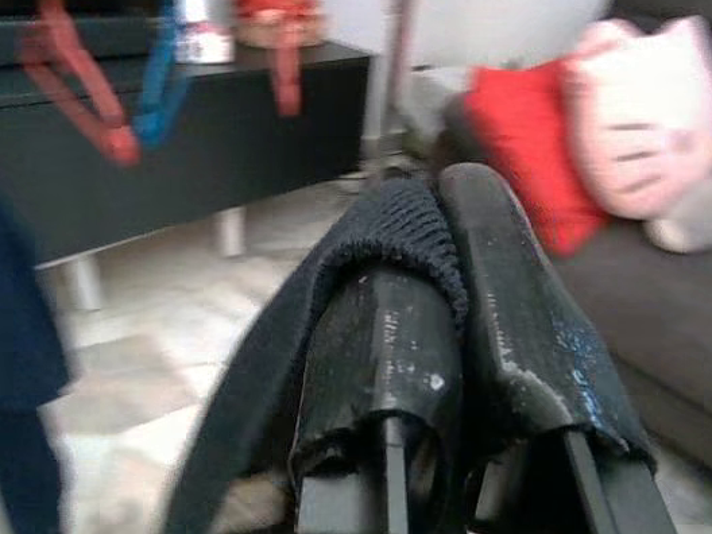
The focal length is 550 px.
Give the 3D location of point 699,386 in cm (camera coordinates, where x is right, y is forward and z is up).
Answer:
(57.7, 92.5, -20.0)

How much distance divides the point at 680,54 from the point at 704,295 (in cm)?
43.7

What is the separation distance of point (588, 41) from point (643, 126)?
173mm

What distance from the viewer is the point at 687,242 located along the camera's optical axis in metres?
0.919

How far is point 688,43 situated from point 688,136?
247 mm

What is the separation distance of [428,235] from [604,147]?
0.952m

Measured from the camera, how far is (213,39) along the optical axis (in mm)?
1177

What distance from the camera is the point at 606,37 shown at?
89.9 cm

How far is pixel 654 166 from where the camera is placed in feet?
2.969

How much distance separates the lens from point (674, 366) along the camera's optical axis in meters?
0.944

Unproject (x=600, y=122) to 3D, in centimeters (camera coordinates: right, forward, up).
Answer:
(41.0, 90.0, 24.3)

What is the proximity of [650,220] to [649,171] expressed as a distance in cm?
9.5

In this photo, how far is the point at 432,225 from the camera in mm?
69

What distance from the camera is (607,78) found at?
89.6 centimetres

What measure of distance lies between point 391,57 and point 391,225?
3.248 ft

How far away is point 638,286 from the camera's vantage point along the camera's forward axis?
95.1cm

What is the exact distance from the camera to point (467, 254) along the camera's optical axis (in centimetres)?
6.7

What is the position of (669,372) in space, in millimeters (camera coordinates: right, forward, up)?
(546, 957, -184)
